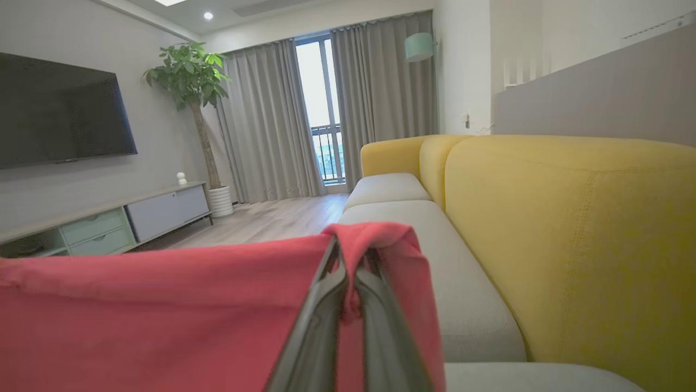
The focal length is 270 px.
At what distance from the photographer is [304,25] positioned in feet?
10.411

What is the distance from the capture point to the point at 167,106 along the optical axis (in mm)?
2896

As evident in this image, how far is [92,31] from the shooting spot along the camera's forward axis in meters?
2.135

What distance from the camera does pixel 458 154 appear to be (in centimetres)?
123.7

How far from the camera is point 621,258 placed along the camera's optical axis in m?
0.414

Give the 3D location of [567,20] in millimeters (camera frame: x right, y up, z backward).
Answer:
(1022, 923, -1191)

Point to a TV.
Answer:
[60,109]

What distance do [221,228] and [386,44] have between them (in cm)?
284.2

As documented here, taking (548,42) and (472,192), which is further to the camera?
(548,42)

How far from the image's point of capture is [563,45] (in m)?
1.246

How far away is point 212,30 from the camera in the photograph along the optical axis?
130.26 inches

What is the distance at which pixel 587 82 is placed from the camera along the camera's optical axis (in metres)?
0.771

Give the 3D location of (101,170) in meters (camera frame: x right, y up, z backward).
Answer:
(-2.067, 0.395, -2.175)

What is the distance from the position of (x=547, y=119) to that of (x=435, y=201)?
740 mm

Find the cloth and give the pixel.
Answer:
(163, 316)

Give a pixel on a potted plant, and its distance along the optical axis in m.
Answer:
[187,82], 2.758 m

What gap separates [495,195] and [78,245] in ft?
7.847

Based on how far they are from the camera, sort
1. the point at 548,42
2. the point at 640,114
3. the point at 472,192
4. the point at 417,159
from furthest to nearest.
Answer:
the point at 417,159, the point at 548,42, the point at 472,192, the point at 640,114

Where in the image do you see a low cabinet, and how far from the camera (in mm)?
(109, 224), 1899 mm

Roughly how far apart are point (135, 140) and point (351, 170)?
2.363 m

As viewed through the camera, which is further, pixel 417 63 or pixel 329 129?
pixel 329 129
